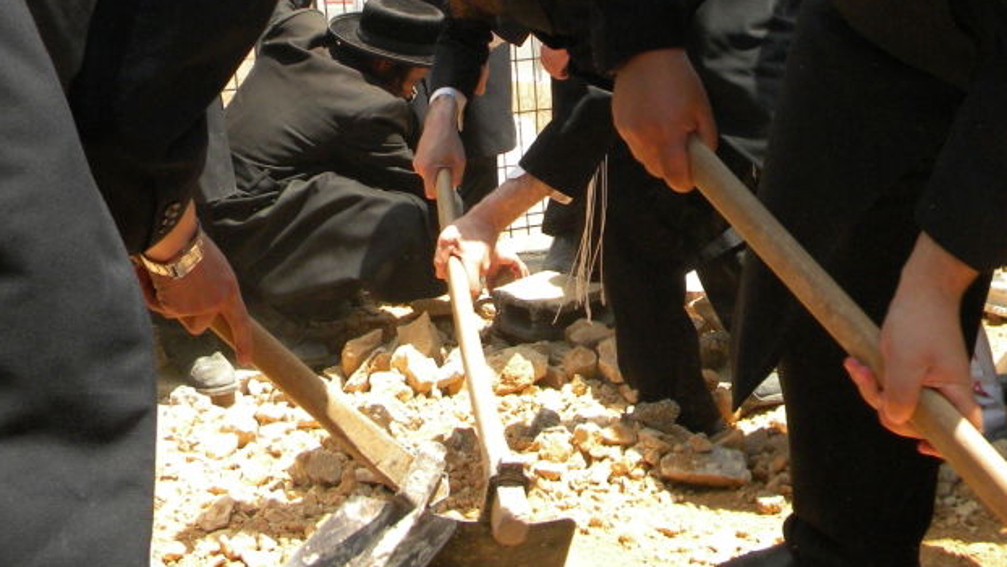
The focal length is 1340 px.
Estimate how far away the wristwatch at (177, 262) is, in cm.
127.0
